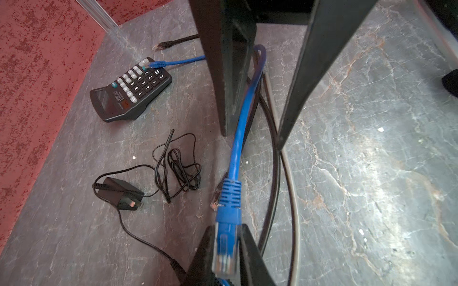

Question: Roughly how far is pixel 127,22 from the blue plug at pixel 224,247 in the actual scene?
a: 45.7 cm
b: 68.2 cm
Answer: b

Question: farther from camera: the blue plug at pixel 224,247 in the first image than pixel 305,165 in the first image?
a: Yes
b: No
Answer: b

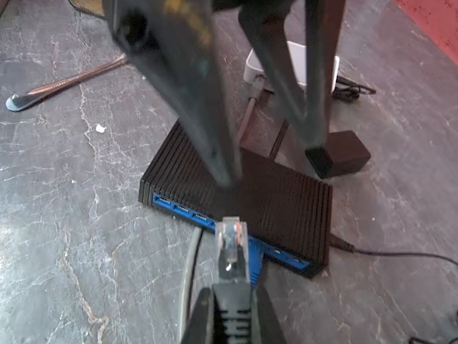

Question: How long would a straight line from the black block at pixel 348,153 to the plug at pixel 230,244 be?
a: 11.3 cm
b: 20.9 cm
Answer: b

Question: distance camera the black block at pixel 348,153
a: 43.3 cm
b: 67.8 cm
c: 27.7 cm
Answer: c

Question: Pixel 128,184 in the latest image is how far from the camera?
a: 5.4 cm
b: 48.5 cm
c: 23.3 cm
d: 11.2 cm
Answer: c

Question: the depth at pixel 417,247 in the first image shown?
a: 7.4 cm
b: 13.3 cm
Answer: b

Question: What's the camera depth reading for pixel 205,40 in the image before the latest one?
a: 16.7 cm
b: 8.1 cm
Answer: b

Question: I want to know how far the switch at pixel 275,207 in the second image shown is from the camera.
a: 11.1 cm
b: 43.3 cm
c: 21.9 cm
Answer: c

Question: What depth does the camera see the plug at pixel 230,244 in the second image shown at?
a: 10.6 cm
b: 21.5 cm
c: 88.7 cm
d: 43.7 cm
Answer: a

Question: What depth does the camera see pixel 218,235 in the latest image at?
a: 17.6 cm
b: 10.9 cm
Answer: b

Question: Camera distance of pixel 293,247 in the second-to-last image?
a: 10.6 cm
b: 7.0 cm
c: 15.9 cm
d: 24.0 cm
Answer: c

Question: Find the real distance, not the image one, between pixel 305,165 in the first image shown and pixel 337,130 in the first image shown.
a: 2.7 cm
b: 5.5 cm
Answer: b

